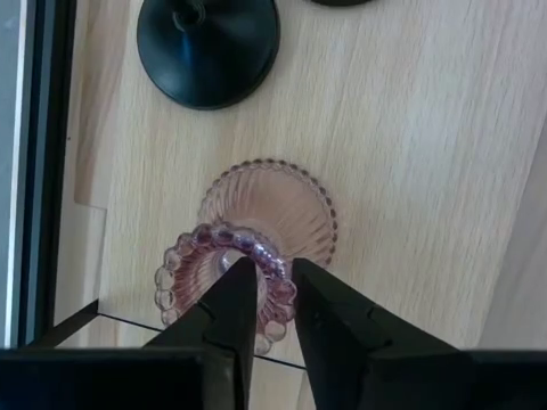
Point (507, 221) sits 19cm from the camera.
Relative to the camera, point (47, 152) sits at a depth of 23cm.
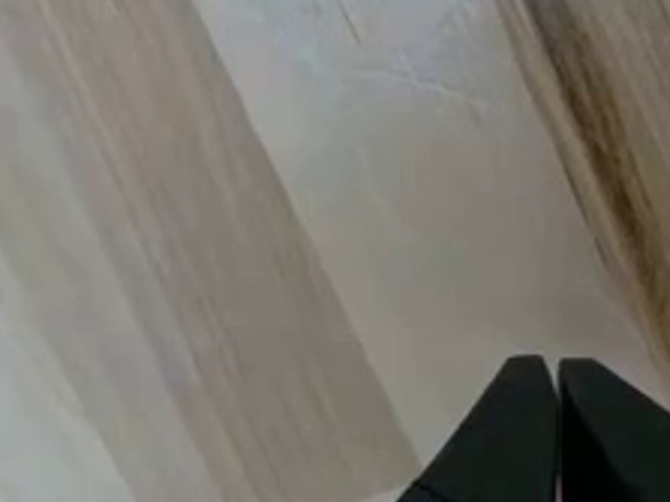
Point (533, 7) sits 11cm from the camera.
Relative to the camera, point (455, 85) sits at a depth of 11cm.
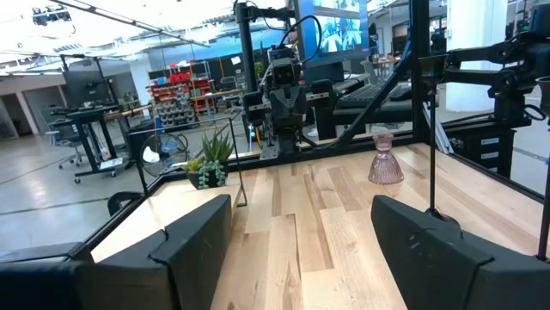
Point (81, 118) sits 318cm from the camera.
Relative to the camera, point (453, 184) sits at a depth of 47cm.
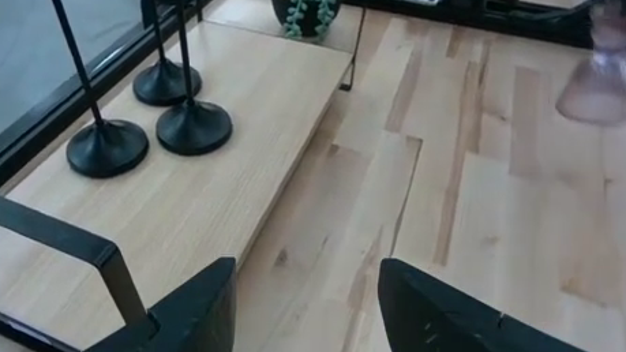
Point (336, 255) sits 39cm from the camera.
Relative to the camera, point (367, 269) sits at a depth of 39cm.
